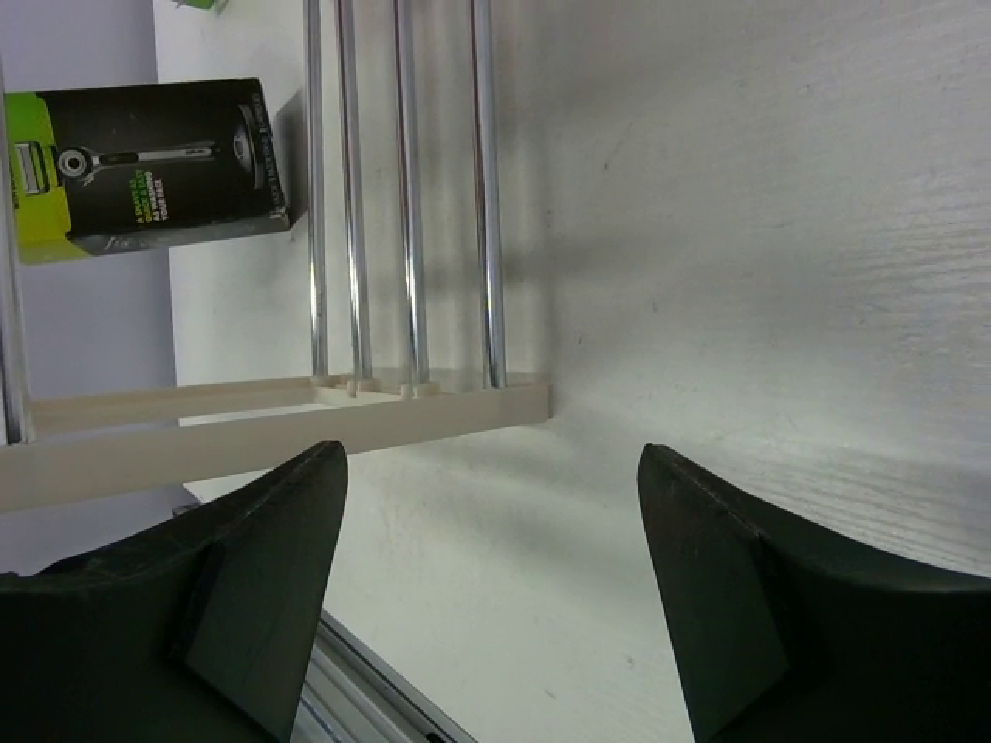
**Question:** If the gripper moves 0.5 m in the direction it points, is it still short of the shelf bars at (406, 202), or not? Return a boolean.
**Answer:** false

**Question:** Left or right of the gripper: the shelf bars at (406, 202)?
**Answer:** left

